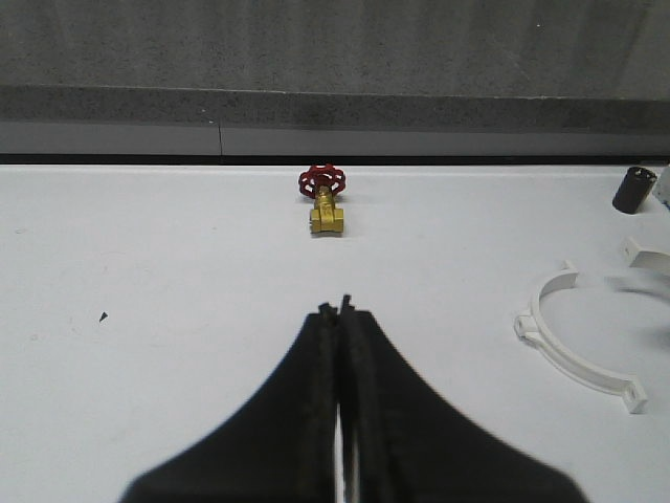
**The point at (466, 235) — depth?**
Approx. 21.5 inches

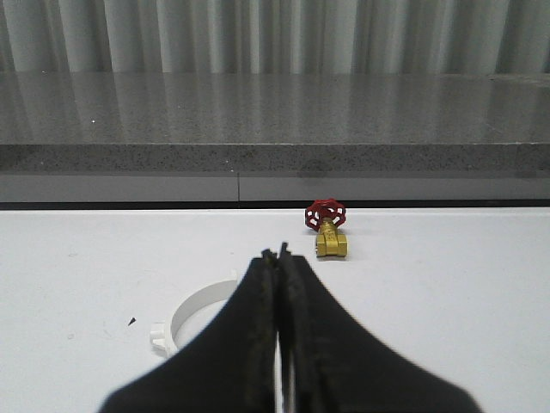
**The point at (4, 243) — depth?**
Approx. 20.3 inches

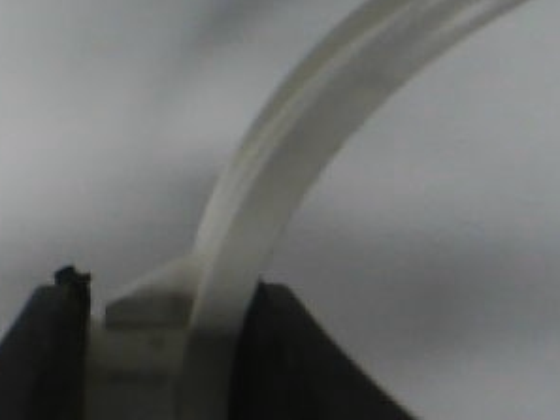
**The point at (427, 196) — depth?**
Approx. 8.1 inches

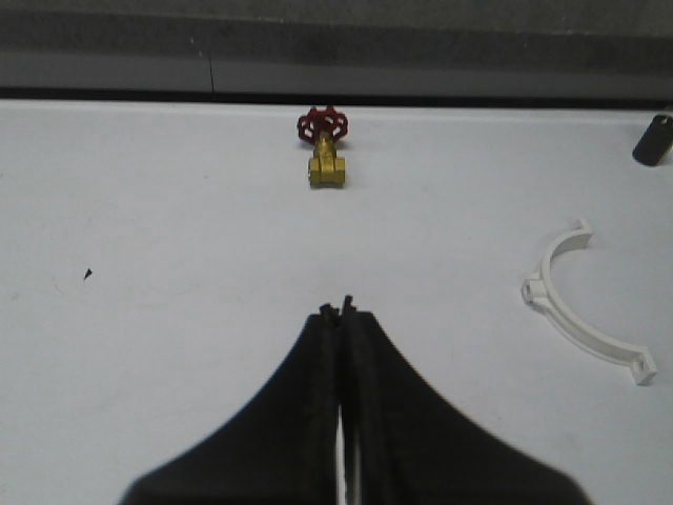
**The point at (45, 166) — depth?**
Approx. 19.0 inches

